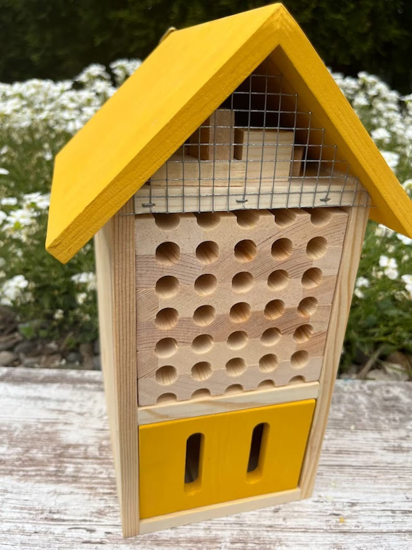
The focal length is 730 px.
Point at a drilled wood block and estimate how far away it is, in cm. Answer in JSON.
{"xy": [232, 299], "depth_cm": 38.4}
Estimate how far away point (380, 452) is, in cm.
50.4
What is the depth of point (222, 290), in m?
0.38
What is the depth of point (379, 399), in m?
0.56
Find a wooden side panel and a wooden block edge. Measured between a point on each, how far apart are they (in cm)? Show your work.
Wooden side panel: pixel (119, 353), depth: about 37.4 cm
Wooden block edge: pixel (226, 403), depth: about 41.4 cm
Offset across the image: about 6.5 cm
Depth offset = 41.4 - 37.4 = 4.0 cm
Total distance = sqrt(offset across the image^2 + depth offset^2) = sqrt(6.5^2 + 4.0^2) = 7.6 cm
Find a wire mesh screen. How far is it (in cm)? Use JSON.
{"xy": [255, 157], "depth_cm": 36.3}
